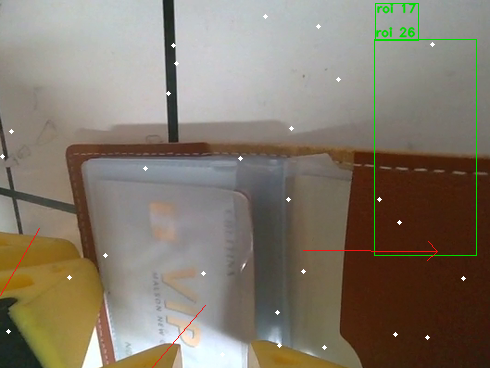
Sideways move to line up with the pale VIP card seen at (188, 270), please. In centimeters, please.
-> left by 0.7 centimetres
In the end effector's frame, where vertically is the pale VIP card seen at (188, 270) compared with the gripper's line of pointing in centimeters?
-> up by 1.4 centimetres
